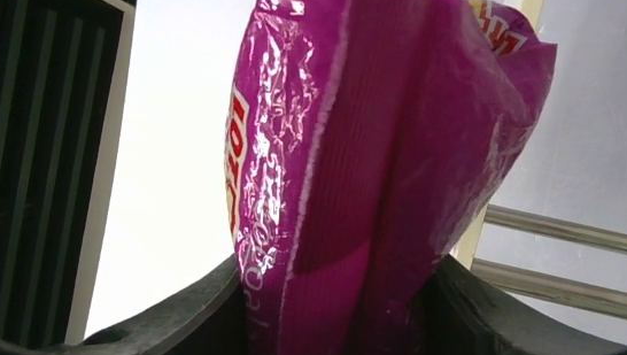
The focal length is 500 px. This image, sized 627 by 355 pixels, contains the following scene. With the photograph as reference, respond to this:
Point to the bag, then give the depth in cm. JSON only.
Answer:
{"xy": [360, 156], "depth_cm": 8.6}

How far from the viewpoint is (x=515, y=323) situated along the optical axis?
7.8 cm

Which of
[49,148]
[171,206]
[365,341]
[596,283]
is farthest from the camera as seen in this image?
[49,148]

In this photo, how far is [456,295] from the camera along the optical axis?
0.09 m

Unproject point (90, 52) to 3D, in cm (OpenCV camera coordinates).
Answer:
(-104.6, -58.8, 240.1)

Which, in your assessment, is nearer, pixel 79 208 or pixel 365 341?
pixel 365 341

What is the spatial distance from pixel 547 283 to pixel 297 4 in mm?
437

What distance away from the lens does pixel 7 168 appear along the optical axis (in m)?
2.19

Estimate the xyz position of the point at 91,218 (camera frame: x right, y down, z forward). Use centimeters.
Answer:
(-116.4, 21.9, 268.0)

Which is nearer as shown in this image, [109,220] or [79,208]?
[109,220]

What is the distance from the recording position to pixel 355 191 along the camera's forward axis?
0.289 feet

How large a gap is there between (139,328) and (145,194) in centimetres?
82.5

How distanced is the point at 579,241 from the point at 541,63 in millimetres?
545

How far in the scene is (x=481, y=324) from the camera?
0.257 feet

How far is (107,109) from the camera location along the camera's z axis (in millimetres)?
2562

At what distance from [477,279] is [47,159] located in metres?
2.56

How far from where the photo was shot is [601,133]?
0.69m

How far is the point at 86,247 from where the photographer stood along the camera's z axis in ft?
8.88
